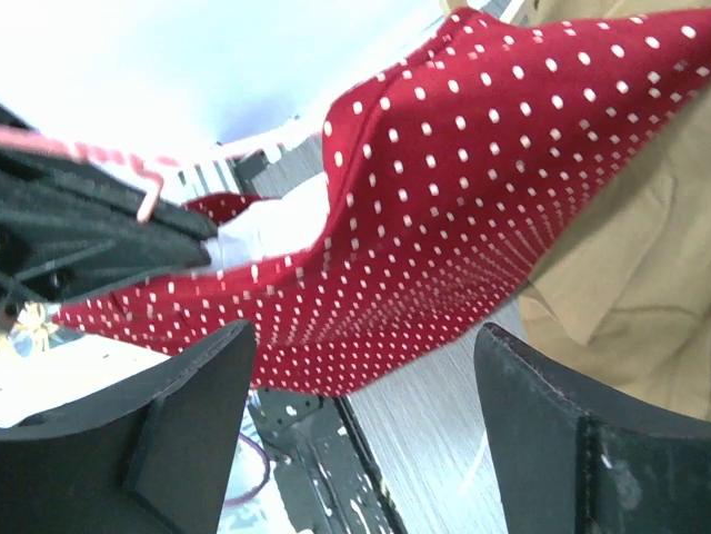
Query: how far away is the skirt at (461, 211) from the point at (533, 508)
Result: Approx. 135 mm
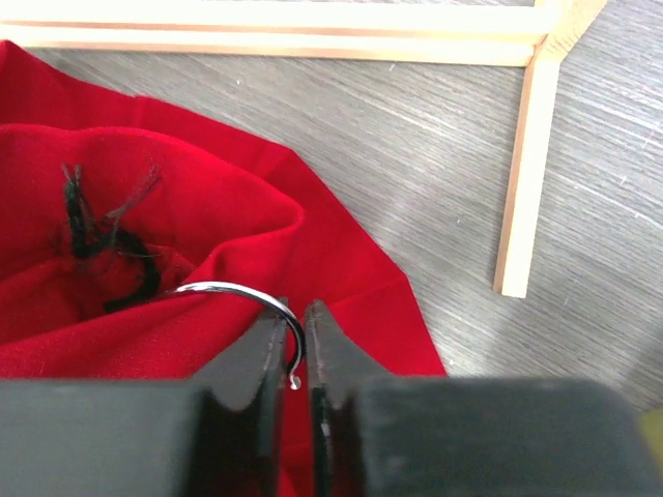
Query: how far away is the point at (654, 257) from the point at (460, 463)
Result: Approx. 277 mm
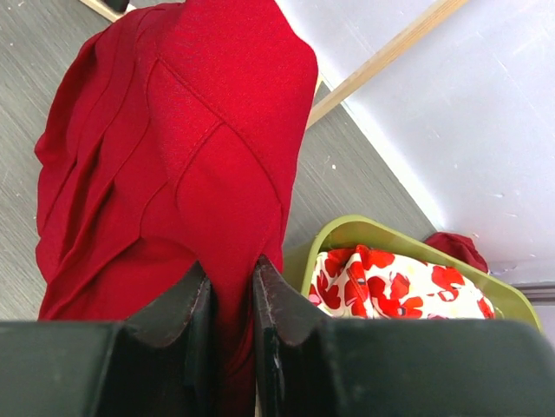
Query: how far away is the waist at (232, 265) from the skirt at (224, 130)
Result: Approx. 45 mm
